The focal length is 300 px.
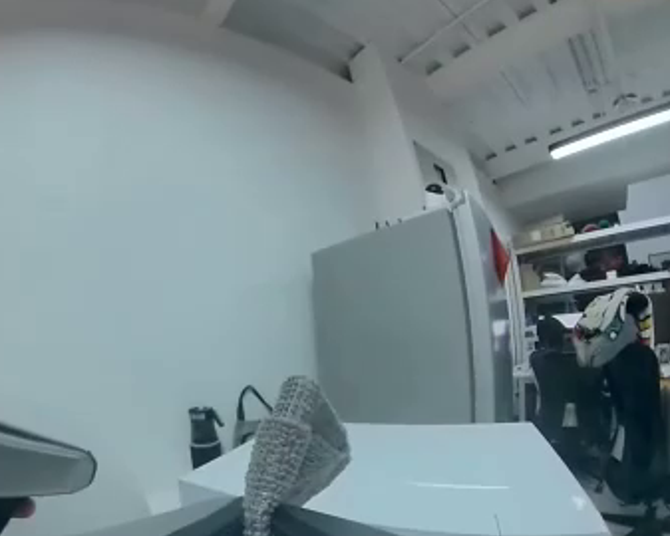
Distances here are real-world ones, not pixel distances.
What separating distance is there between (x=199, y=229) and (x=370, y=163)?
4.252ft

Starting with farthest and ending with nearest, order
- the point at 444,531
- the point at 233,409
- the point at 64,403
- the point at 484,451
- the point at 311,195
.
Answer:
the point at 311,195 > the point at 233,409 > the point at 64,403 > the point at 484,451 > the point at 444,531

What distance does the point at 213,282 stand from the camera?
1.056 metres

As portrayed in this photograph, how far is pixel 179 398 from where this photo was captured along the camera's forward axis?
2.784ft

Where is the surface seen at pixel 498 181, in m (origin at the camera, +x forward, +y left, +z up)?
(3.888, -2.086, 1.141)

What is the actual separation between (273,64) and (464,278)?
5.251 feet

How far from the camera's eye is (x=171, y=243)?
0.970 metres

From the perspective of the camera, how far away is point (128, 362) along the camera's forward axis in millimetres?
742

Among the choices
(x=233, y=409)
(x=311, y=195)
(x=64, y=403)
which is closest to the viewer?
(x=64, y=403)

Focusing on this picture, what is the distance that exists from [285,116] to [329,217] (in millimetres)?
596

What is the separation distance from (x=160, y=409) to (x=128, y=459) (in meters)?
0.195

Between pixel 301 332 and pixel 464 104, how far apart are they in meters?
2.820

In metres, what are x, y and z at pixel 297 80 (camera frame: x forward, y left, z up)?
(1.767, 0.177, 1.146)

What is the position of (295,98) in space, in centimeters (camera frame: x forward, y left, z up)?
(169.5, 18.7, 98.3)

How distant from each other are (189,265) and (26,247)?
21.53 inches

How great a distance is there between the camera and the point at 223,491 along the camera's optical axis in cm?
30.2

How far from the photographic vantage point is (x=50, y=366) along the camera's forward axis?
1.863ft

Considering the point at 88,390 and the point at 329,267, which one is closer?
the point at 88,390

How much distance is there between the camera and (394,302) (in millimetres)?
1033

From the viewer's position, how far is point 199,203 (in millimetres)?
1094

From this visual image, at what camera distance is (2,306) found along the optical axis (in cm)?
51.7

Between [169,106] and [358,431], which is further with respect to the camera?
[169,106]

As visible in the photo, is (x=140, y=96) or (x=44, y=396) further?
(x=140, y=96)
